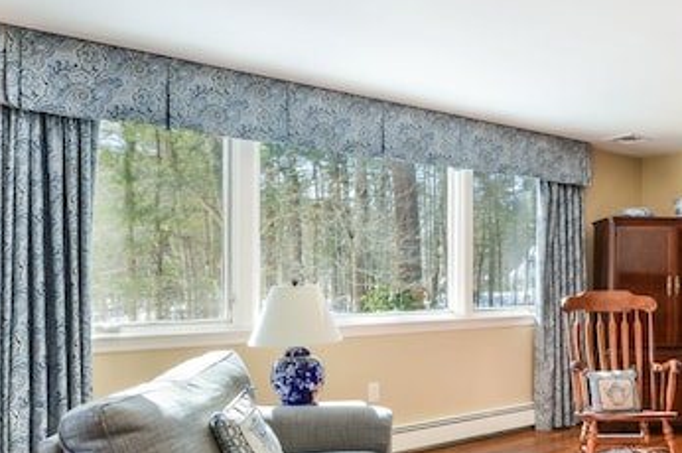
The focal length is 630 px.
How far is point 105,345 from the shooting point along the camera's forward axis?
321cm

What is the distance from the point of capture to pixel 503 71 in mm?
3191

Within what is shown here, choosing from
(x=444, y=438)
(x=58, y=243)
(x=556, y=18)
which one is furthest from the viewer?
(x=444, y=438)

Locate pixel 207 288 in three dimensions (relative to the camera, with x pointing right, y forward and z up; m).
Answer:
(-0.68, 3.53, -0.34)

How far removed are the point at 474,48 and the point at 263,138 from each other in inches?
48.0

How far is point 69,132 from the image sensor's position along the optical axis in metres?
3.13

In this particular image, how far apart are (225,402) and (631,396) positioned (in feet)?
7.16

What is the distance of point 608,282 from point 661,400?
93 cm

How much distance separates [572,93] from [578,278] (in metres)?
1.64

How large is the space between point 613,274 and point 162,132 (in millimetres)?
3121

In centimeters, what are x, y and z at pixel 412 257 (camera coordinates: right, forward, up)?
(49, 417, -21)

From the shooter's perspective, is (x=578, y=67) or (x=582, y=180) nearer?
(x=578, y=67)

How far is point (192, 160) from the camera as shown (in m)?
3.53

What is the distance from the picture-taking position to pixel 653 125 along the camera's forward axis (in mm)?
4038

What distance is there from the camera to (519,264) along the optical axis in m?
4.56

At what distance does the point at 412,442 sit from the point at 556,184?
2143 mm

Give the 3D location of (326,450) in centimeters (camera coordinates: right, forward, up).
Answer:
(-5, 244, -87)

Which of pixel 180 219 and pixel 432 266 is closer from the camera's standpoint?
pixel 180 219

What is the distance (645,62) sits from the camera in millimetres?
2907

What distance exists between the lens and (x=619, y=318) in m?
4.07

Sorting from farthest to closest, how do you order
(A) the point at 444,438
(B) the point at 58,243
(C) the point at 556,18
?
(A) the point at 444,438 → (B) the point at 58,243 → (C) the point at 556,18

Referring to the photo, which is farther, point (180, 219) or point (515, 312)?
point (515, 312)

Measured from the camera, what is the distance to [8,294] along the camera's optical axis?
115 inches
